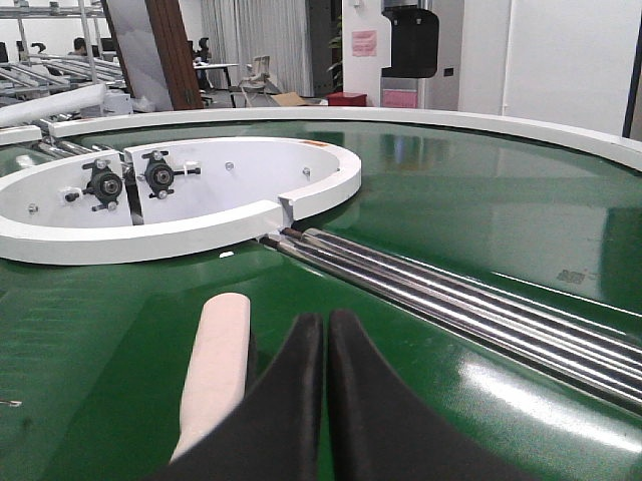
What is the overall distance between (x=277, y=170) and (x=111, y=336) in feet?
2.281

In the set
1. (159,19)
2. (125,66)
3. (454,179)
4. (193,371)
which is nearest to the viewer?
(193,371)

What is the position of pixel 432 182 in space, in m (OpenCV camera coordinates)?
(0.200, -0.073, 0.891)

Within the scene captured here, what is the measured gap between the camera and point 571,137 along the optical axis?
109.2 cm

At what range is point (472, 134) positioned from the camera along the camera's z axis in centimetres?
128.4

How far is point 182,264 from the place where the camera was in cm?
59.0

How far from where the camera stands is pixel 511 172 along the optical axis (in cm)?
93.3

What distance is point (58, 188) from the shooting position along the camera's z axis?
0.923 m

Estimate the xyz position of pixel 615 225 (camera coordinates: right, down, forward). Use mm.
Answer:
(394, 4, 666)

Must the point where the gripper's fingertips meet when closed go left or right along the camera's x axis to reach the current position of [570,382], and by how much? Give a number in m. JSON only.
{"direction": "right", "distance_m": 0.187}

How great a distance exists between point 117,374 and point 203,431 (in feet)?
0.578

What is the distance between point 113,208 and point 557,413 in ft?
3.031

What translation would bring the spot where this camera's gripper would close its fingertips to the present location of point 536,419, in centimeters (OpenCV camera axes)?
(14.5, 10.4, 21.6)

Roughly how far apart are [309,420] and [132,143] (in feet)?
4.548

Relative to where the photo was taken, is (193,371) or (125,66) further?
(125,66)

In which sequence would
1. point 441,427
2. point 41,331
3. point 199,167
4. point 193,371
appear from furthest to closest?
point 199,167 > point 41,331 > point 193,371 > point 441,427

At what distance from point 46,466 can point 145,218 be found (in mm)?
824

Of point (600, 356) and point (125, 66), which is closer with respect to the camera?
point (600, 356)

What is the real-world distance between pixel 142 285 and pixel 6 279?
16.8 centimetres

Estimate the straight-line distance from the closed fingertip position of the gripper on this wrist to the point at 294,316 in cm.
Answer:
36.2

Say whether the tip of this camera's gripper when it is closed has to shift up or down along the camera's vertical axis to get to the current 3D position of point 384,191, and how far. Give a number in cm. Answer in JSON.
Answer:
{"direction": "up", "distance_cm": 8.5}

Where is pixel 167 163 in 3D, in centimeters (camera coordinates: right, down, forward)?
(-34.4, -13.2, 108.8)

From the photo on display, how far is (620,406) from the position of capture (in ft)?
1.132

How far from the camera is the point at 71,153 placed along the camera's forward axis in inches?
48.13

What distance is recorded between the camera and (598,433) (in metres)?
0.322

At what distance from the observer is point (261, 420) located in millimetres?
72

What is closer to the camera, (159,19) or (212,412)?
(212,412)
